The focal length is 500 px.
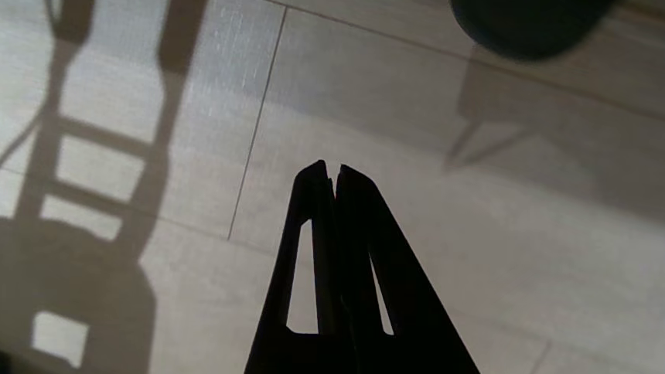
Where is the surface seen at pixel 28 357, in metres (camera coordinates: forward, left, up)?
(0.482, 0.313, -0.175)

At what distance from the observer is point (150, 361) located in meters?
0.467

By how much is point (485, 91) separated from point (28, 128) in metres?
0.367

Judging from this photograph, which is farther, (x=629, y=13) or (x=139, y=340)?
(x=139, y=340)

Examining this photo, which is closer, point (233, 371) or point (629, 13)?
point (629, 13)

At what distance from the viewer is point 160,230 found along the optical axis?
0.421 metres

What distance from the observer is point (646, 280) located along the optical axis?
0.395 m

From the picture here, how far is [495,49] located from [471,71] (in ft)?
0.353

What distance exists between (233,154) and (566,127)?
0.246 meters

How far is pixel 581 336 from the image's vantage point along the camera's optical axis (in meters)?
0.415

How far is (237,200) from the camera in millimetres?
406

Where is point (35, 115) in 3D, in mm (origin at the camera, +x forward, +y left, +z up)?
(397, 249, 60)

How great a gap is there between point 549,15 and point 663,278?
10.20 inches

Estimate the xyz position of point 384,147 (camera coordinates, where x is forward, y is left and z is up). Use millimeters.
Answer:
(381, -38, 30)

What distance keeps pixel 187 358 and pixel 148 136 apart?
0.712 feet

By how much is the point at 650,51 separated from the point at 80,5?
1.326ft

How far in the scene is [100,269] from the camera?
44.0cm

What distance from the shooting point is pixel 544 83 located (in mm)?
356

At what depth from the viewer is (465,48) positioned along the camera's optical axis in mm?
353

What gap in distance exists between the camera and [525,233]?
1.287 ft
